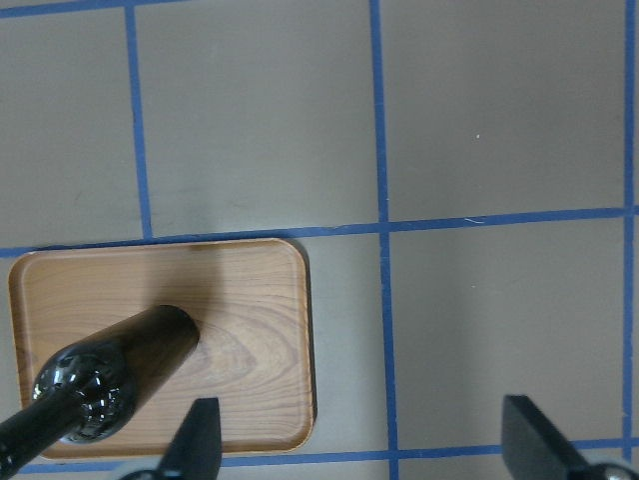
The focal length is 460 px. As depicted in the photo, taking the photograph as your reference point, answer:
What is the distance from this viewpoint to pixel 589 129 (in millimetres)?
455

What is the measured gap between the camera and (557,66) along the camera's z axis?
45.1 cm

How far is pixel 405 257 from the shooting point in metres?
0.472

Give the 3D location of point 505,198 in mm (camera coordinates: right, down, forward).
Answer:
(184, -43, 464)

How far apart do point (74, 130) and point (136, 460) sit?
1.165 feet

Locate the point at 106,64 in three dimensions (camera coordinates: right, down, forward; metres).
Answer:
(-0.218, -0.179, 0.467)

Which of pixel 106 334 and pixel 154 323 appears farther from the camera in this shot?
pixel 154 323

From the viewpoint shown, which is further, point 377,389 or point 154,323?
point 377,389

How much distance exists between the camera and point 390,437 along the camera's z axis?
1.603 ft

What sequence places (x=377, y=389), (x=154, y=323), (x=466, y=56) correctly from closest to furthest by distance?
(x=154, y=323)
(x=466, y=56)
(x=377, y=389)

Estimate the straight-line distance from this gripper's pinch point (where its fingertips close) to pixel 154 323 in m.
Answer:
0.314

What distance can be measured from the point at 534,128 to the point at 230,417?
43.0 centimetres

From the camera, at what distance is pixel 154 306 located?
479 mm

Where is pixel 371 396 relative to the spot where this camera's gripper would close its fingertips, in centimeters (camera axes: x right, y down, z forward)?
(4.0, 10.5, 32.6)

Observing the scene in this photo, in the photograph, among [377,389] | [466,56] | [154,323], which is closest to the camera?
[154,323]

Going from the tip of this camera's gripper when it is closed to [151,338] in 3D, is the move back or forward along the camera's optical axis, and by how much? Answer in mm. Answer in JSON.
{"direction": "forward", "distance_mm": 237}

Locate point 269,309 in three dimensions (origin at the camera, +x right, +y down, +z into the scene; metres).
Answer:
(-0.055, 0.070, 0.481)

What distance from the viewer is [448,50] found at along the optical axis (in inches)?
17.87

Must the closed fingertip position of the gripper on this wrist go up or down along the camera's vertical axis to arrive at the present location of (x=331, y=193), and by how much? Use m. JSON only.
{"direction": "up", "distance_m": 0.106}

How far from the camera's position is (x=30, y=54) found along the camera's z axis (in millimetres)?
468

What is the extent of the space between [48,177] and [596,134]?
556 mm

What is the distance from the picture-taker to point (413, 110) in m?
0.460

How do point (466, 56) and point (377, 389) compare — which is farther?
point (377, 389)

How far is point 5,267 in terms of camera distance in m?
0.489

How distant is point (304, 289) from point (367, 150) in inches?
6.10

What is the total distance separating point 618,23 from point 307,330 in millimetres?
429

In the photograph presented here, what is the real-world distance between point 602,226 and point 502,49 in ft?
0.662
